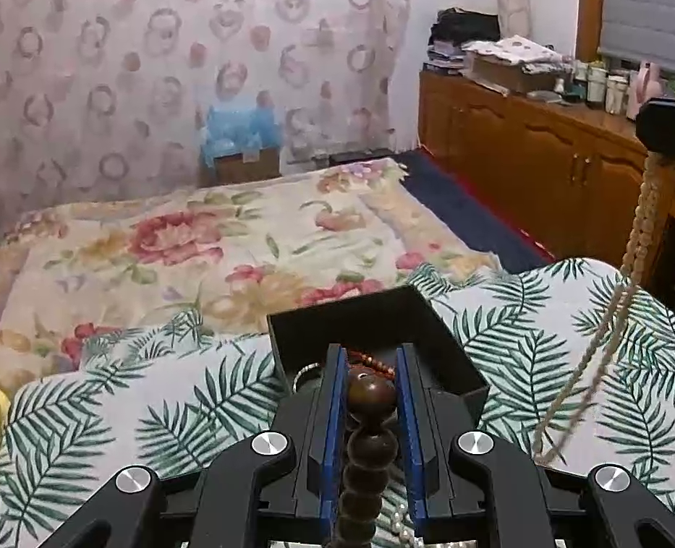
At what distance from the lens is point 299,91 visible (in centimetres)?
204.7

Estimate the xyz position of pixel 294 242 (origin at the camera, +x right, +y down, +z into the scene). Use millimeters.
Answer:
(-110, -80, 1141)

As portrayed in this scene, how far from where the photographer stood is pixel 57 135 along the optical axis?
5.578 ft

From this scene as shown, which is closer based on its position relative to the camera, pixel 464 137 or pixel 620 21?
pixel 620 21

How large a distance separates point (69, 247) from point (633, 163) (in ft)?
5.692

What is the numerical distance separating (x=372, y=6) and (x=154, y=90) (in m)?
1.122

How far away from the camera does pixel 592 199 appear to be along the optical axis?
54.35 inches

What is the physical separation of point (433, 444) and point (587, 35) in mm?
2165

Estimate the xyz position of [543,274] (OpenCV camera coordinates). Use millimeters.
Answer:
(235, 3, 471)

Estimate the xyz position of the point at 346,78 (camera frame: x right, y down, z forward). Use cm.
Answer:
(3.2, -97.2, 206.9)

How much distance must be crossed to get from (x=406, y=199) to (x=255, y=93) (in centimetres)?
110.2

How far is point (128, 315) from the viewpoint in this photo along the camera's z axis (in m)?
0.873

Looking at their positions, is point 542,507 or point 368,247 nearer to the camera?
point 542,507

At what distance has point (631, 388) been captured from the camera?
1.074ft

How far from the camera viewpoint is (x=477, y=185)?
2006 millimetres

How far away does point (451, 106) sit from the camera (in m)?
2.040

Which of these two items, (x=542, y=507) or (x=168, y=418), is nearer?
(x=542, y=507)

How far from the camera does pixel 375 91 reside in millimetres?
2144

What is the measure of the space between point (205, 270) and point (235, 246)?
5.06 inches

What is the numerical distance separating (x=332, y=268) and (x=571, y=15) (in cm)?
171.6

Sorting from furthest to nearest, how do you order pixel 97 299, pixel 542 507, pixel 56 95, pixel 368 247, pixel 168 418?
pixel 56 95 → pixel 368 247 → pixel 97 299 → pixel 168 418 → pixel 542 507

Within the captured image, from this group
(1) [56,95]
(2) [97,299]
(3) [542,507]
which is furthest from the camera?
(1) [56,95]

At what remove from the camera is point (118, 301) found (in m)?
0.916
